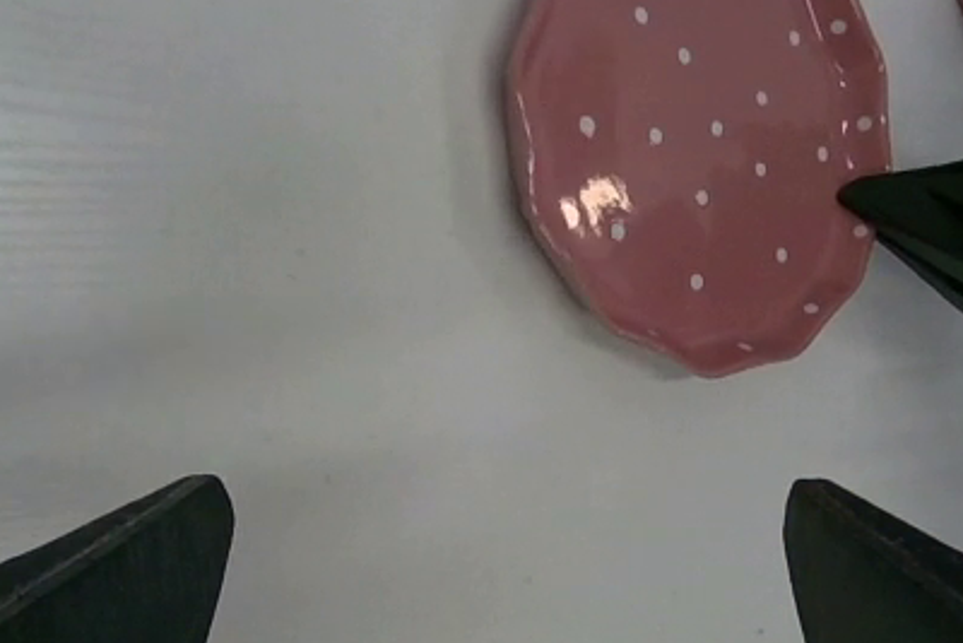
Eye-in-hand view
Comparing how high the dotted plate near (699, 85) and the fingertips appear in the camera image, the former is higher.
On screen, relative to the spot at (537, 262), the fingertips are lower.
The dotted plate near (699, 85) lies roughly 10.6 inches from the fingertips.
